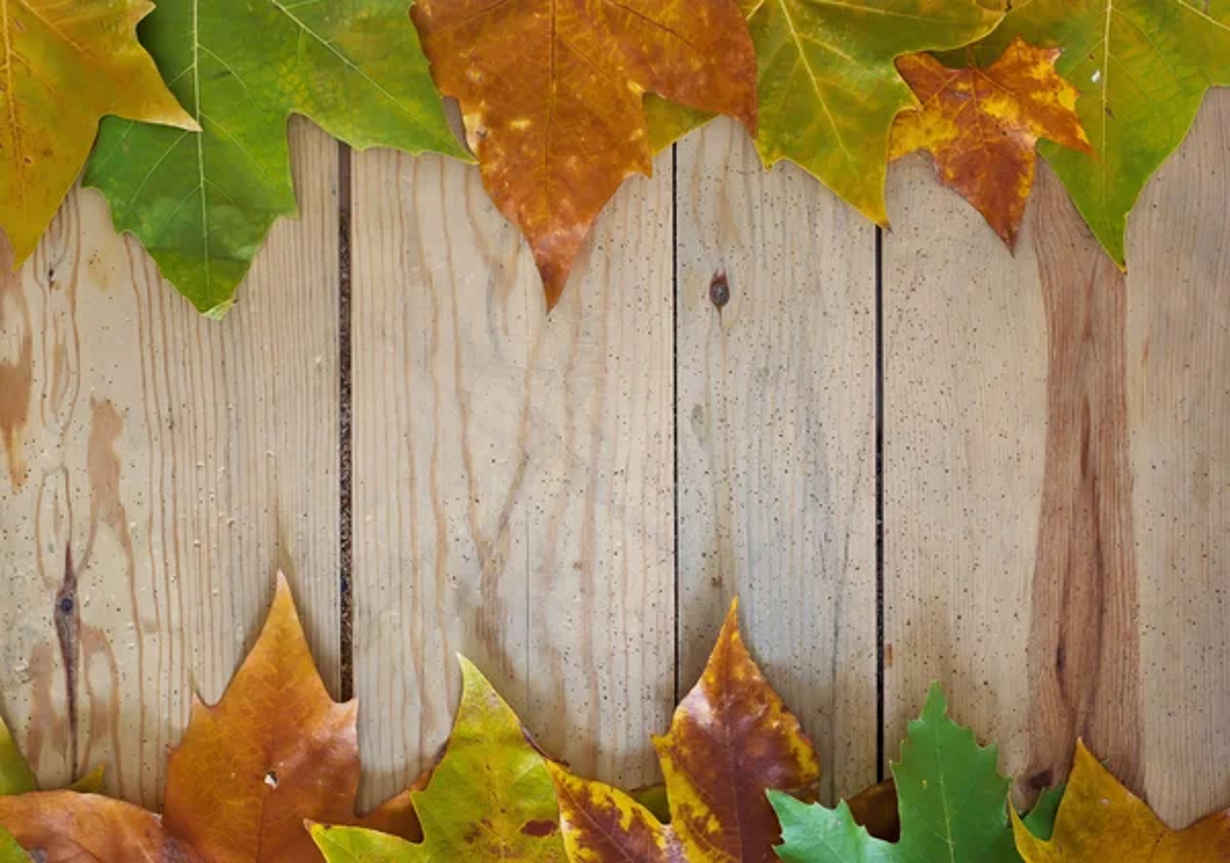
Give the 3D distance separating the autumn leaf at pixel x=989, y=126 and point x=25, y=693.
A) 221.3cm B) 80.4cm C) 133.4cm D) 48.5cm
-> D) 48.5cm
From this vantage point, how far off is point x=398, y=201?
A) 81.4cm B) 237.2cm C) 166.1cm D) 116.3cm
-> A) 81.4cm
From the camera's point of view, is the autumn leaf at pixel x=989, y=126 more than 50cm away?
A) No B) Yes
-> B) Yes
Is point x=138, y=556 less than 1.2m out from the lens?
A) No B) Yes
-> B) Yes
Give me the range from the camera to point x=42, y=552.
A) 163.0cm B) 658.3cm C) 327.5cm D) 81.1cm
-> D) 81.1cm
